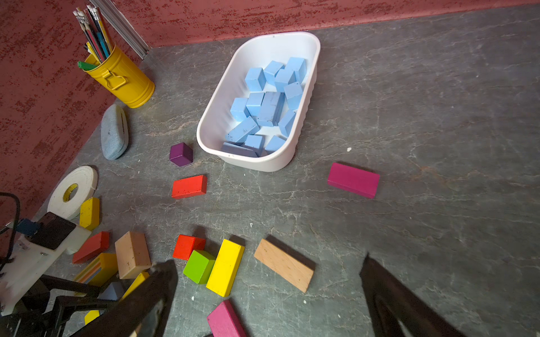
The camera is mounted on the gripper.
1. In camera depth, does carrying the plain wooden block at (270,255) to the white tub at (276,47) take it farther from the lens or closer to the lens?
Farther.
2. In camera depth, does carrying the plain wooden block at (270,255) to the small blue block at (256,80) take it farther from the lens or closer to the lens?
Farther.
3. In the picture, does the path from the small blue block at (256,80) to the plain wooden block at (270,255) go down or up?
Down.
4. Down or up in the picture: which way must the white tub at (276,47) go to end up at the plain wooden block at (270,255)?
Down.
